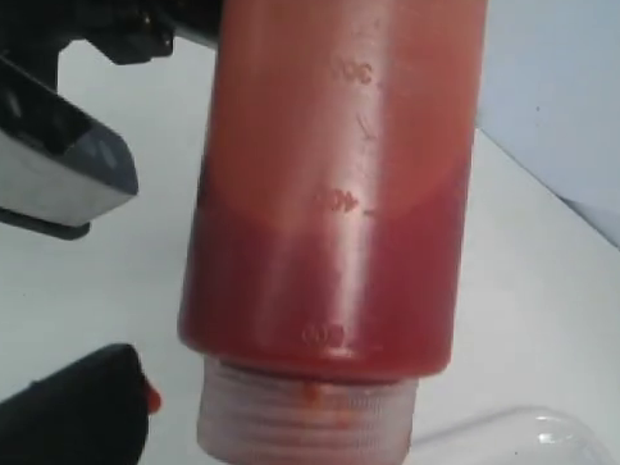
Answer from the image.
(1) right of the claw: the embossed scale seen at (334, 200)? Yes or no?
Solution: No
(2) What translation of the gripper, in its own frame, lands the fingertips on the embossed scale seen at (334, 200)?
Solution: 1.2 cm to the left, 4.1 cm up and 0.8 cm forward
